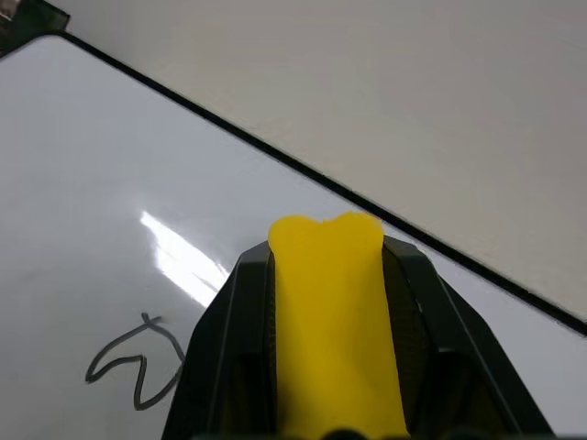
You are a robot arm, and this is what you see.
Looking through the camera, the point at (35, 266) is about 12cm away.
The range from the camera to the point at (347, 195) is 13cm.
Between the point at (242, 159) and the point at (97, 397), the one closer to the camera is the point at (97, 397).
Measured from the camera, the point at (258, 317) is 7cm away.
